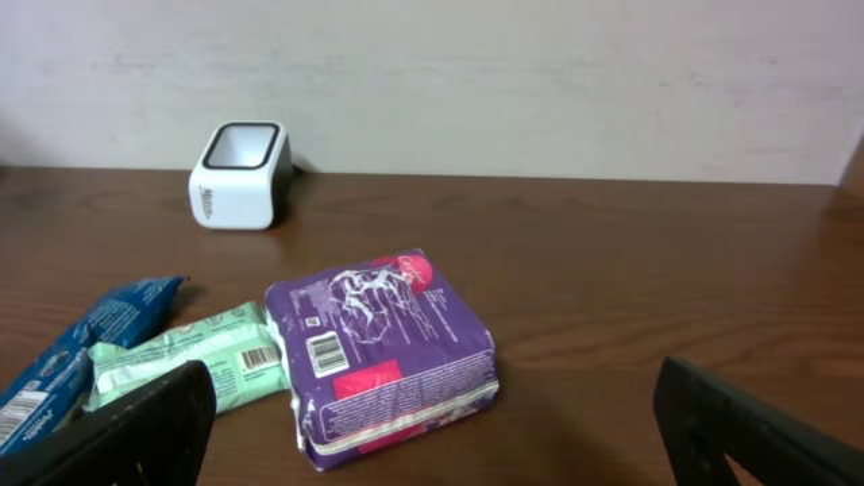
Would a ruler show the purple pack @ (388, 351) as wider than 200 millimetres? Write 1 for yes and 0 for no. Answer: 0
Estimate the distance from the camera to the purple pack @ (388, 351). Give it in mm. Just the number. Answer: 252
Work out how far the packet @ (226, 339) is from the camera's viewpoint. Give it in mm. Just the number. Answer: 290
